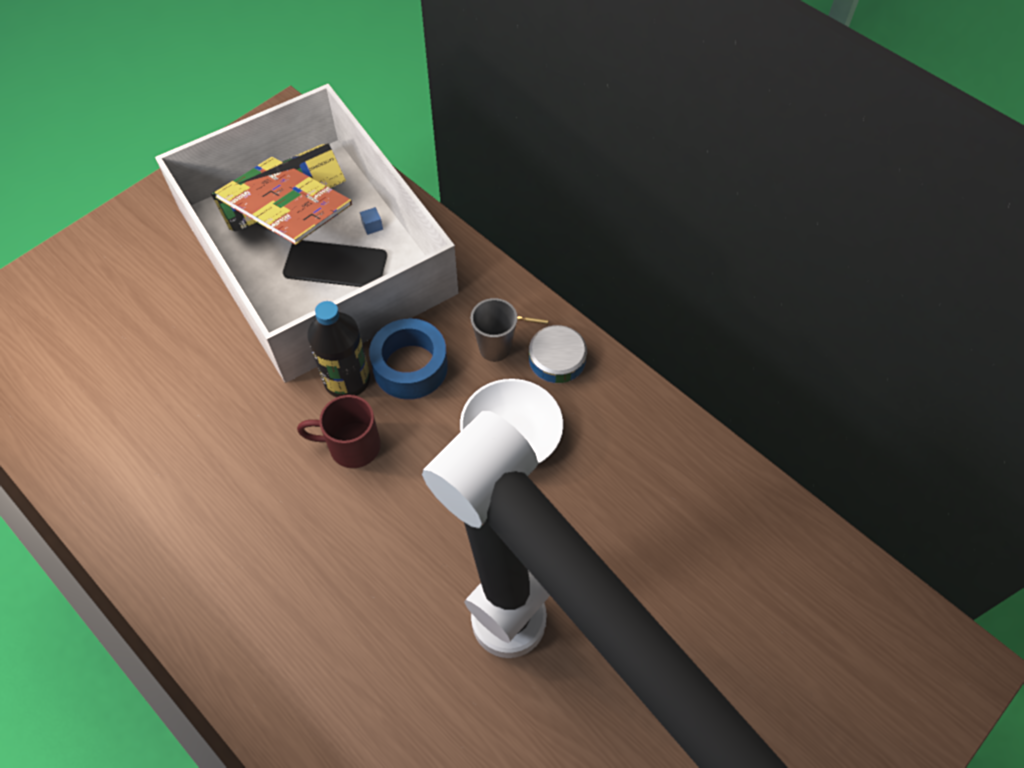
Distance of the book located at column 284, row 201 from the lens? Approx. 1.41 m.
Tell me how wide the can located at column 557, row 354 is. Approx. 0.08 m.
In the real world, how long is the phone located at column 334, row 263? Approx. 0.15 m.
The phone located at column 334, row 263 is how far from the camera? Approx. 1.46 m.
